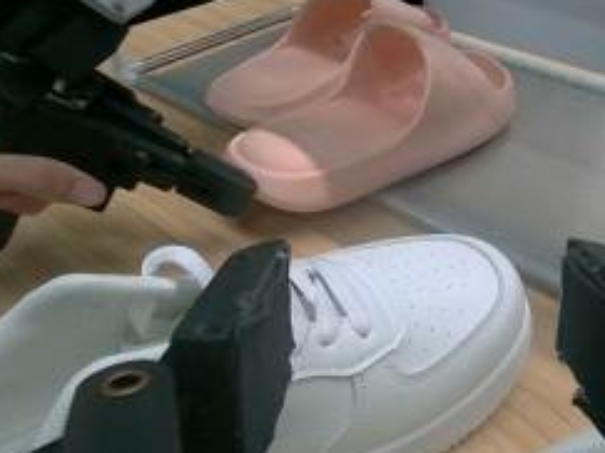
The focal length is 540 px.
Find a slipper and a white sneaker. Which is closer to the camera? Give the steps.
Slipper: pixel (287, 75), depth ≈ 43.0 cm
White sneaker: pixel (412, 317), depth ≈ 20.9 cm
Depths: 20.9 < 43.0
Closer to the camera: white sneaker
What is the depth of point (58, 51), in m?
0.240
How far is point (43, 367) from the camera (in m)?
0.194
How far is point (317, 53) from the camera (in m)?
0.469
